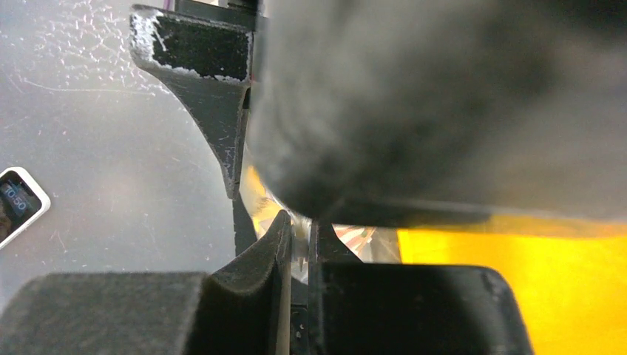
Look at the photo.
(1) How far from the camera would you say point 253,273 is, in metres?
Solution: about 0.08 m
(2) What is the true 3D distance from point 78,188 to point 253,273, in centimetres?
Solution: about 51 cm
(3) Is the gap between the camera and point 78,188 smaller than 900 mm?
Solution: yes
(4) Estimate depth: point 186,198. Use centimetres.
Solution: about 45 cm
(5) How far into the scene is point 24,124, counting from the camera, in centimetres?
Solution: about 45 cm
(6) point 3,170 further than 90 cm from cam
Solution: no
